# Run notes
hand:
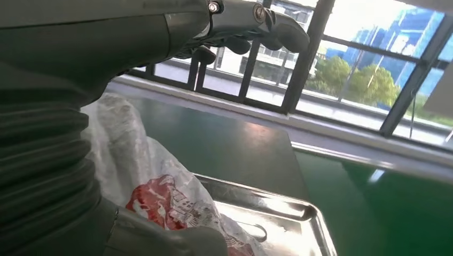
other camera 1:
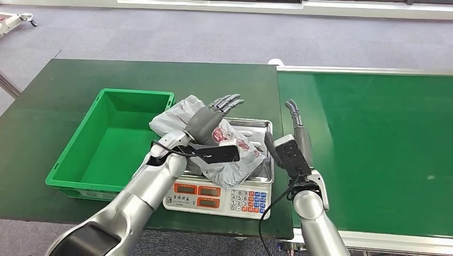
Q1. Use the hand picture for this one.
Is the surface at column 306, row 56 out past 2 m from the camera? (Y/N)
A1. Y

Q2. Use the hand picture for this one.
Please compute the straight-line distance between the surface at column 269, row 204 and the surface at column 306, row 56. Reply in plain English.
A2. My estimate is 2.88 m.

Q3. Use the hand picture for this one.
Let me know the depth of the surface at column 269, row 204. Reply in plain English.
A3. Maybe 0.28 m.

